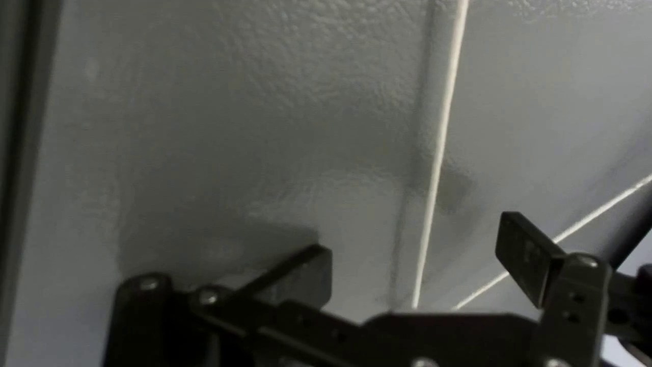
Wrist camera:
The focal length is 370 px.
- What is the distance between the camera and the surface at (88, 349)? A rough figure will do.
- ~11 centimeters
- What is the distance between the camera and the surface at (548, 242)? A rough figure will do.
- ~13 centimeters
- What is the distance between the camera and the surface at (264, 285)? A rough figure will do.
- ~11 centimeters
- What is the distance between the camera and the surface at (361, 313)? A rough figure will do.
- ~9 centimeters
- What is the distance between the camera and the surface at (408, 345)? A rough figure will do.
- ~7 centimeters
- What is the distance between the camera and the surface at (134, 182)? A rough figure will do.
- ~9 centimeters
